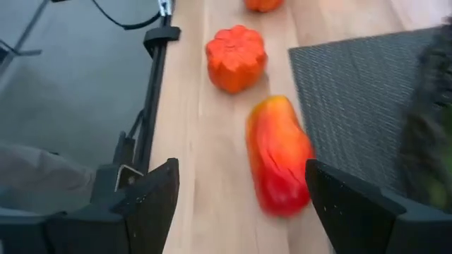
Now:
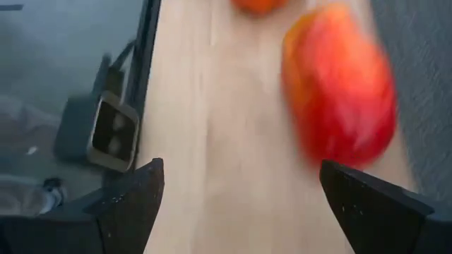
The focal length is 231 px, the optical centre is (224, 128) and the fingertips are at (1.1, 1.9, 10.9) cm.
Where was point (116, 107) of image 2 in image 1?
[130, 170]
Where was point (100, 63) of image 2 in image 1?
[119, 137]
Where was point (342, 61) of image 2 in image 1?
[282, 140]
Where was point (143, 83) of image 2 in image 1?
[147, 149]
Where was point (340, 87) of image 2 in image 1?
[281, 157]
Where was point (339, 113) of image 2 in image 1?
[281, 175]
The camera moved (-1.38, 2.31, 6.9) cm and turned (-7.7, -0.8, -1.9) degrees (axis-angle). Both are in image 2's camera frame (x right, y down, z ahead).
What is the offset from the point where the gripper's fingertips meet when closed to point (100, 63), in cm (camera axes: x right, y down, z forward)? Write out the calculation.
Match in image 1: (119, 137)
Lens distortion: small
Corrected for the turn = (119, 137) rotated by (7.7, 0.8, 1.9) degrees = (123, 102)
Shift in y = 102 - 63 = 39 px
Pixels from centre = 102 - 128 = -26 px
Depth = (focal length * move down - pixels from centre * move ahead) / shift = (231 * 2.31 - (-26) * 6.9) / 39 = (533.61 - (-179.4)) / 39 = 713.01 / 39 = 18.3 cm
Right of the camera ~ -10.0 cm
Down from the camera ~ -5.2 cm
Offset = (right, down, depth) - fingertips = (-10.0, -5.2, 18.3) - (1.1, 1.9, 10.9) = (-11.1, -7.1, 7.4) cm
Would closing now pinch that exact spot? no
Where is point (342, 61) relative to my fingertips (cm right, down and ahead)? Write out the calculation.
Match in image 1: (282, 140)
Lens distortion: small
Corrected for the turn = (282, 140) rotated by (7.7, 0.8, 1.9) degrees = (286, 111)
Shift in x = 286 - 342 = -56 px
Pixels from centre = 286 - 224 = 62 px
Depth = (focal length * move right - pixels from centre * move ahead) / shift = (231 * (-1.38) - 62 * 6.9) / (-56) = (-318.78 - 427.8) / (-56) = -746.58 / (-56) = 13.3 cm
Right of the camera = (x - centre x) * depth / focal length = (342 - 224) * 13.3 / 231 = 6.8 cm
Down from the camera = (y - centre y) * depth / focal length = (61 - 128) * 13.3 / 231 = -3.9 cm
Offset = (right, down, depth) - fingertips = (6.8, -3.9, 13.3) - (1.1, 1.9, 10.9) = (5.7, -5.8, 2.4) cm
Would closing now pinch that exact spot? no
